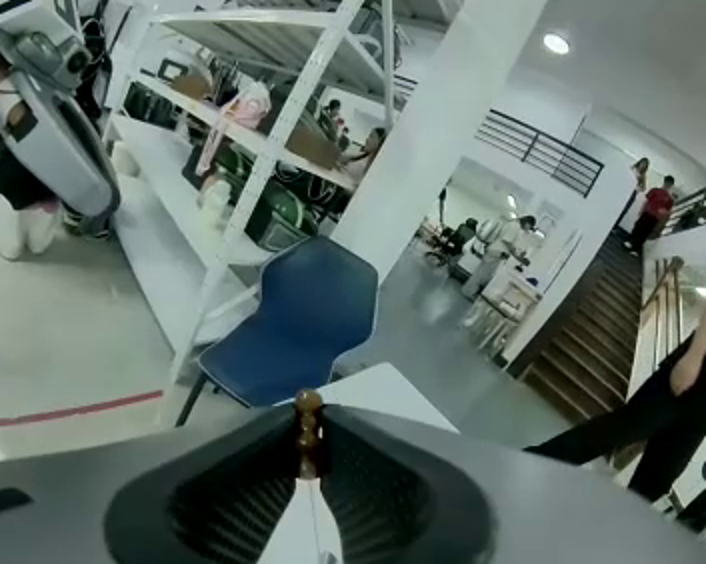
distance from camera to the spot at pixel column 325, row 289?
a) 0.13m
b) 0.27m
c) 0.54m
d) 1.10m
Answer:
d
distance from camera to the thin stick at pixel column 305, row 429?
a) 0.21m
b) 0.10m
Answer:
b
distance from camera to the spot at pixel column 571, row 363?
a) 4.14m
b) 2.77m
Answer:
b
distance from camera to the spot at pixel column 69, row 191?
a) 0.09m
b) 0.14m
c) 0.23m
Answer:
b
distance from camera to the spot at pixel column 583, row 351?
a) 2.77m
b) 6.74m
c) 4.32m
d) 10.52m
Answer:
a
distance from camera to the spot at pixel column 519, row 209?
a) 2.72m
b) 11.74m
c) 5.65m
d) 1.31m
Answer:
c
